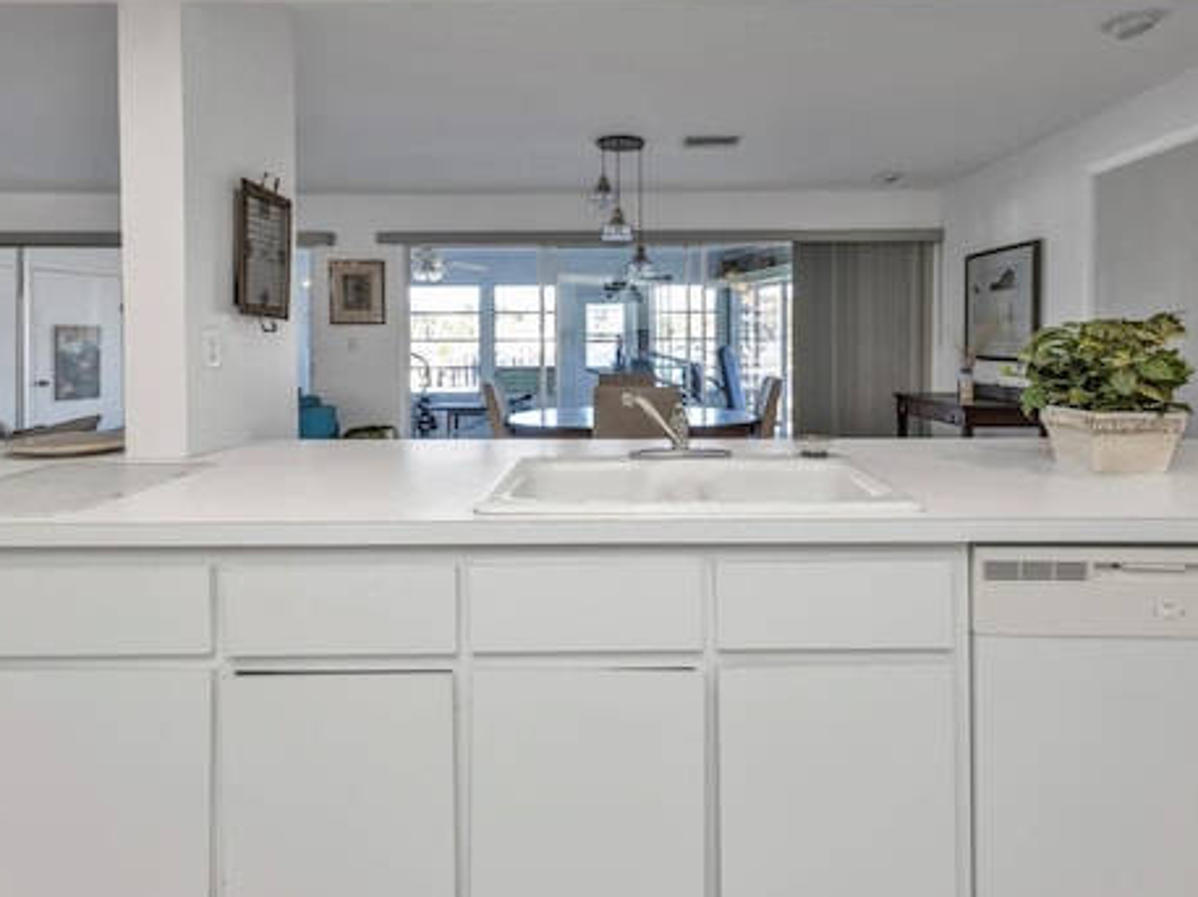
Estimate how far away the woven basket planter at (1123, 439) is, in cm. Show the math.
Opposite edges: (1039, 417), (1188, 422)
Physical size ≈ 29.3 cm
Size in pixels = √((1188 - 1039)² + (422 - 417)²) = 149 px
Focal length ≈ 770 px
Distance = focal length · physical size / size in pixels = 770 · 29.3 / 149 = 151.4 cm
